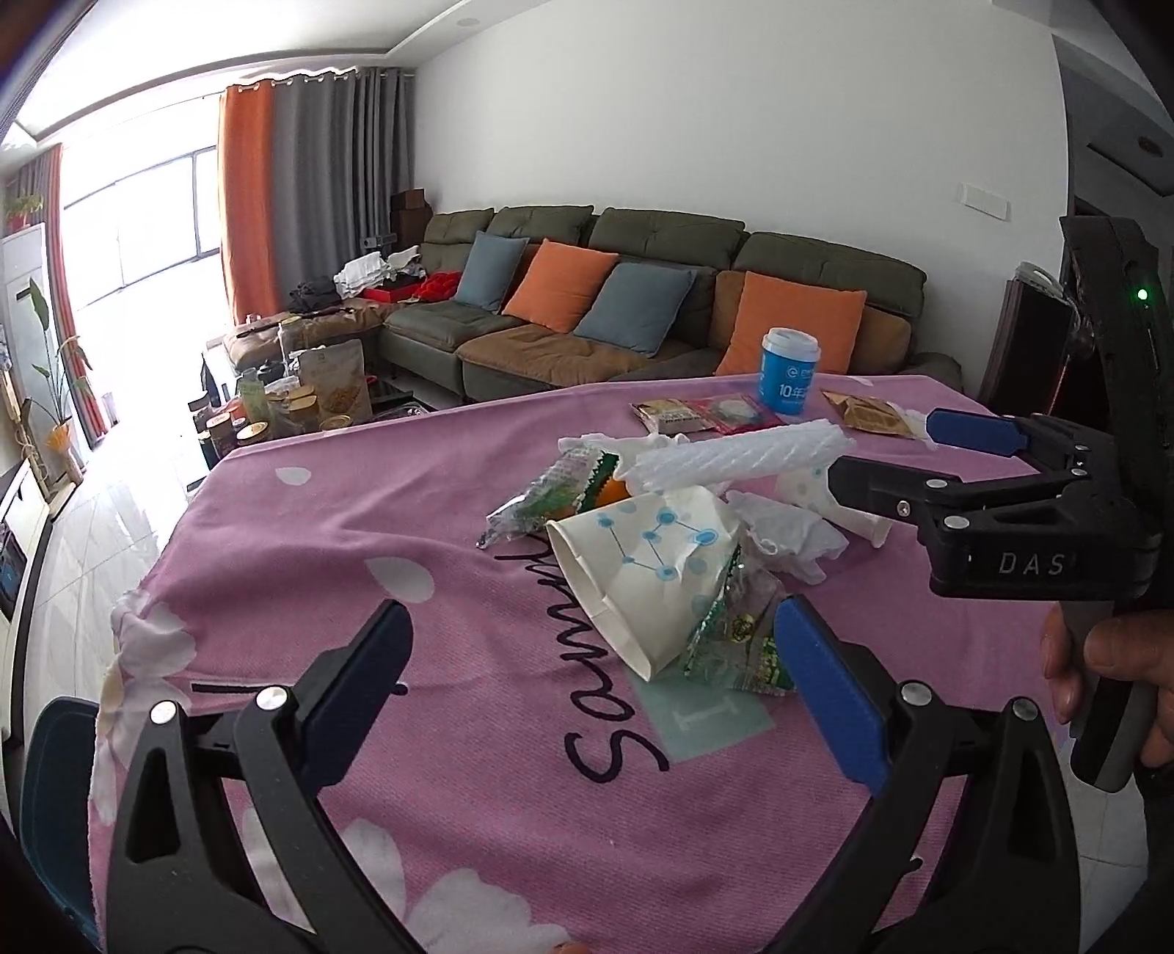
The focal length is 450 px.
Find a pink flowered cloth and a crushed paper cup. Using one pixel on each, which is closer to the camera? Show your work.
Pink flowered cloth: pixel (536, 800), depth ≈ 12.8 cm
Crushed paper cup: pixel (642, 564), depth ≈ 18.9 cm
Depths: 12.8 < 18.9
Closer to the camera: pink flowered cloth
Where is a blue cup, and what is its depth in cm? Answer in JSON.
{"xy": [789, 352], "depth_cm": 37.3}
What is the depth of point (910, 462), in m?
0.34
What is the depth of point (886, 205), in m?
1.14
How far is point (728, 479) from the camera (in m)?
0.21
